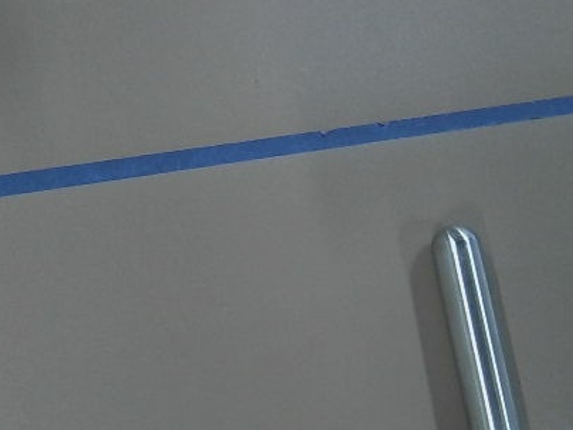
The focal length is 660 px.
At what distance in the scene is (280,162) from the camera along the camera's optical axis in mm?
331

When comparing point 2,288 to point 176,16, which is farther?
point 176,16

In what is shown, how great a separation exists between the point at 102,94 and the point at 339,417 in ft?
0.634

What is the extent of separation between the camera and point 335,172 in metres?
0.337

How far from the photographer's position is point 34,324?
0.292m

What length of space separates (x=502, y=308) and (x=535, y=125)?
0.334 feet

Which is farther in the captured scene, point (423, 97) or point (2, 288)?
point (423, 97)

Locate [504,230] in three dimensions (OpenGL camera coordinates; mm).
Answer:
(115, -9, -355)

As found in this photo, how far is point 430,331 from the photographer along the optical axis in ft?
1.105

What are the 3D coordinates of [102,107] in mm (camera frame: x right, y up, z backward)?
(-87, 51, -313)

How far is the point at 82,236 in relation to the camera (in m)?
0.303

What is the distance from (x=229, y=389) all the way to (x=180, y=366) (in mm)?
25

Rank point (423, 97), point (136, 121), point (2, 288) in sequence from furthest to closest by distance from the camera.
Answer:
1. point (423, 97)
2. point (136, 121)
3. point (2, 288)

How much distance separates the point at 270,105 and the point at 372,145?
5.6 centimetres

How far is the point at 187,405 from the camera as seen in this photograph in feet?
0.993

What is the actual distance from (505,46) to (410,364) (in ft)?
0.591

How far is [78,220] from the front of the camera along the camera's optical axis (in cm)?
30.3

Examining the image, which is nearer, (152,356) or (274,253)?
(152,356)

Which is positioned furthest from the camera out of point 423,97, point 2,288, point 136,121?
point 423,97

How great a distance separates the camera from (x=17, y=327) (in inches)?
11.41

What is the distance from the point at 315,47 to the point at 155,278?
143mm

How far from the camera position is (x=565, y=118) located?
0.373 metres

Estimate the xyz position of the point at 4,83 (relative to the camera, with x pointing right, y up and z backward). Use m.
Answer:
(-0.130, 0.061, -0.304)
